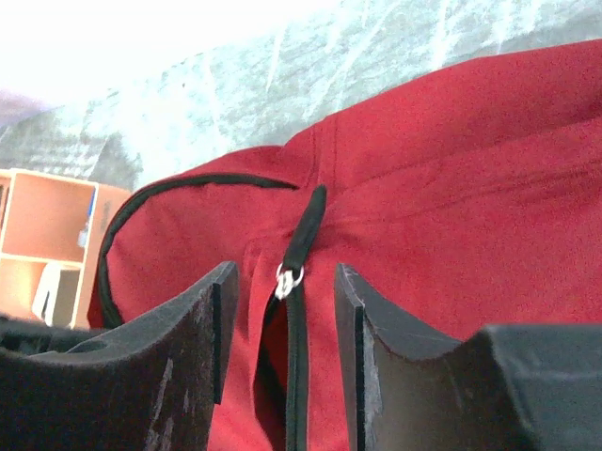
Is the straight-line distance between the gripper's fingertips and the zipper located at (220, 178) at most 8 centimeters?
Nope.
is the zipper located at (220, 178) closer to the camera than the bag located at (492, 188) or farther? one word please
farther
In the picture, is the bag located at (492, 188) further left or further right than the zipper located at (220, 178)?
right
